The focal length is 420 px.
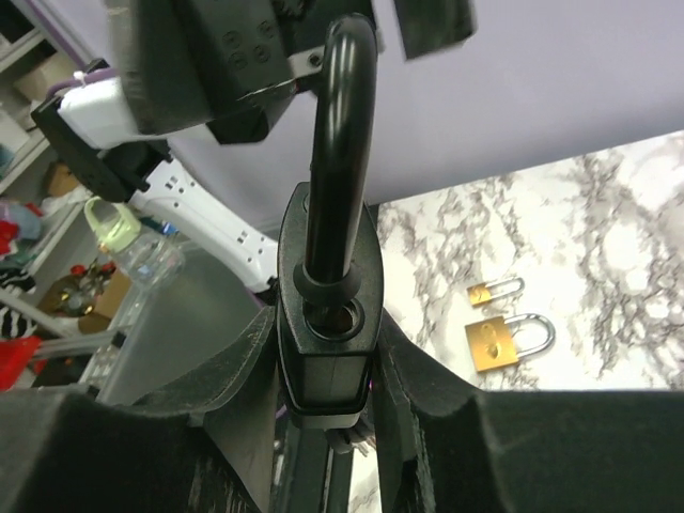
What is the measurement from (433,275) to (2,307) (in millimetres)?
1703

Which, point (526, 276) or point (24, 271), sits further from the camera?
point (24, 271)

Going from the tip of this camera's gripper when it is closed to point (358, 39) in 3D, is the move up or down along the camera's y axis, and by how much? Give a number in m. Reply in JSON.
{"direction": "up", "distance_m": 0.054}

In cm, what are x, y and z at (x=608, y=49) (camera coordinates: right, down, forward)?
(36.3, -28.8, 57.1)

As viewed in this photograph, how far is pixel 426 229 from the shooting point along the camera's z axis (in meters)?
0.703

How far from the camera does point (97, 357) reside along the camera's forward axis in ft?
2.813

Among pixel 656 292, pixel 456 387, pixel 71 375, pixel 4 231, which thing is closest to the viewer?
pixel 456 387

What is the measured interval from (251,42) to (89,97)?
27.9cm

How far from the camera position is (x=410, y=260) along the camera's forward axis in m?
0.675

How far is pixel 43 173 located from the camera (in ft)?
6.920

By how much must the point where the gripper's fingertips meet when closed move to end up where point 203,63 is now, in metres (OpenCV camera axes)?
(-0.052, -0.100, 0.023)

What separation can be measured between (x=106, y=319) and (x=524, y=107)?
5.903 ft

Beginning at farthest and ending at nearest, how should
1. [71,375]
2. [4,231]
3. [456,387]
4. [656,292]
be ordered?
[4,231] → [71,375] → [656,292] → [456,387]

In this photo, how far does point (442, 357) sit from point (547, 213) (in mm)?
271

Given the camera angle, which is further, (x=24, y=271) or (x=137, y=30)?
(x=24, y=271)

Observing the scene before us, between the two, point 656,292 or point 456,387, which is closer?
point 456,387

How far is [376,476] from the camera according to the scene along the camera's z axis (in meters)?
0.487

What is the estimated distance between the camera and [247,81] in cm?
17.7

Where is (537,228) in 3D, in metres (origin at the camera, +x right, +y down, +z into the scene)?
(0.280, -0.045, 0.609)

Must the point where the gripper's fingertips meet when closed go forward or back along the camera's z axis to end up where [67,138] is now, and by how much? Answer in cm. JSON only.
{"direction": "forward", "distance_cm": 25.6}

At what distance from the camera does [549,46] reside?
0.576 metres

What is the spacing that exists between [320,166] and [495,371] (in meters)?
0.496

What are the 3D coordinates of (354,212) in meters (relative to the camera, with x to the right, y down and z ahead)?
(0.002, -0.008, 0.076)

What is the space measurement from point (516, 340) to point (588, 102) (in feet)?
1.272

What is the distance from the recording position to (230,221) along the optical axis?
0.533 meters

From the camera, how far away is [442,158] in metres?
0.737

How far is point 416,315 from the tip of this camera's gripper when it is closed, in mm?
472
